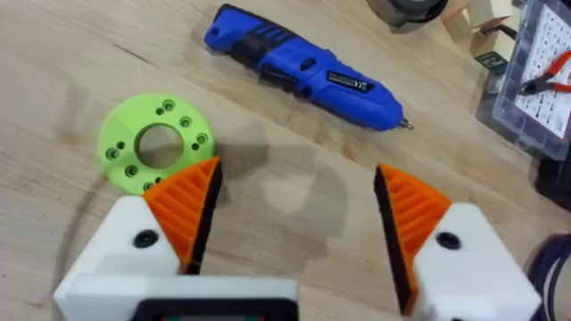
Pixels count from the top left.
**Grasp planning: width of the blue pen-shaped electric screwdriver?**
0.047 m

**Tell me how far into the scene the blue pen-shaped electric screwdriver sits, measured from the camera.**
0.288 m

